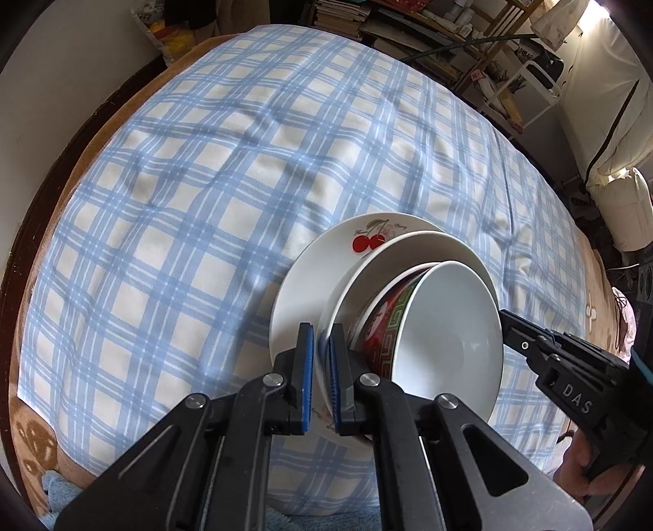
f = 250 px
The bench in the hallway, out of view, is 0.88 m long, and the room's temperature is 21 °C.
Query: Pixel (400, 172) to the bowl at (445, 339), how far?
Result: 0.177 m
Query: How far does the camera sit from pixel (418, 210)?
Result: 0.241 m
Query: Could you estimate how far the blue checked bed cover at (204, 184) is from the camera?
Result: 0.195 m
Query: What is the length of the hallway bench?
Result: The hallway bench is 0.88 m long.
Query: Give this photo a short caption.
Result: A gripper closes in on stacked dishes on a blue-and-white checked tablecloth.
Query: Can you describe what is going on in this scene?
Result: A black two-jawed gripper is reaching toward a stack of dishes on a round table covered with a checked cloth. The stack has bowls resting on a plate, and the top one is tipped on its side. Shelves and household clutter are visible in the background, and part of a person's hand shows at the right.
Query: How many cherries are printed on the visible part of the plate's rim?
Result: Two cherries
